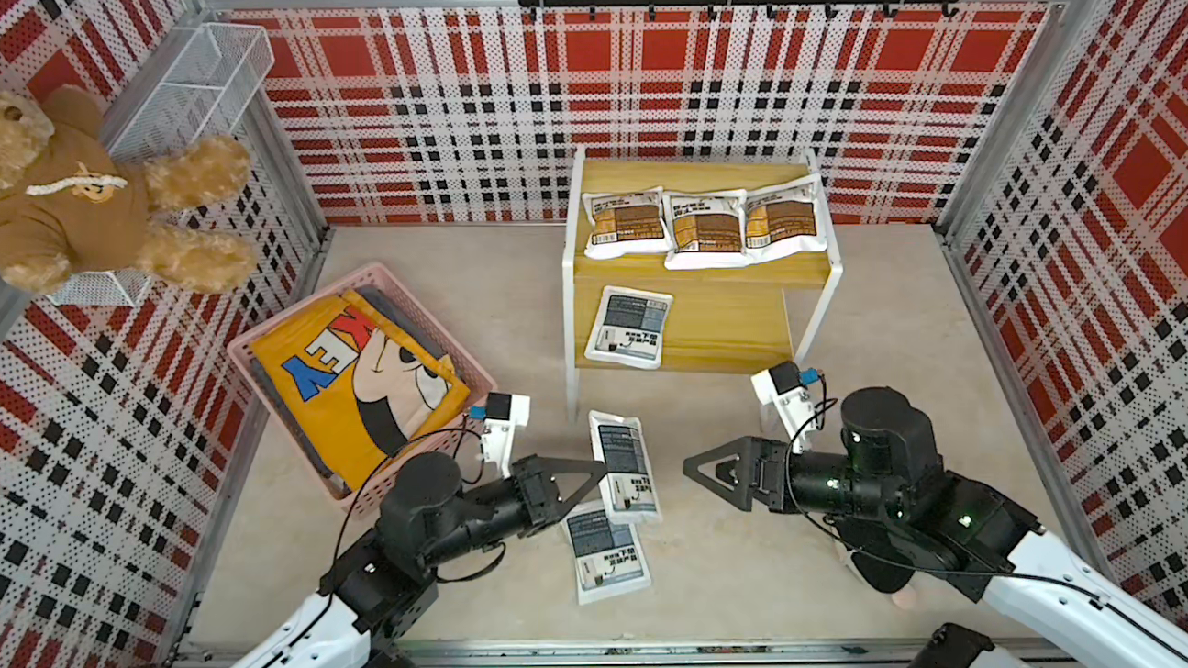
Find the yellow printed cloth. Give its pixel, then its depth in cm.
(364, 385), 94.9 cm
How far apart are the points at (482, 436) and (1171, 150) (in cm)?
86.7
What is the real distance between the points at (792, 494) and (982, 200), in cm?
81.6
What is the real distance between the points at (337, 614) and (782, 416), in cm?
43.4
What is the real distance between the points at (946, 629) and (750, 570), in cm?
24.7
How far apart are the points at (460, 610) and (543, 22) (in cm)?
80.3
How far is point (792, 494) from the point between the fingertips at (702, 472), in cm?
10.6
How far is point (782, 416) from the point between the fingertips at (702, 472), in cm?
11.0
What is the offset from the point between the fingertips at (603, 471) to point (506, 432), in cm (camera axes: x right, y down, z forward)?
-10.0, -4.6, -2.3
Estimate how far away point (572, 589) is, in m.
0.83
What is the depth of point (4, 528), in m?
0.63
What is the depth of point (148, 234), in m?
0.62
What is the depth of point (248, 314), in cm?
106.4
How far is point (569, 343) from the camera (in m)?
0.81
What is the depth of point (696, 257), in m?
0.72
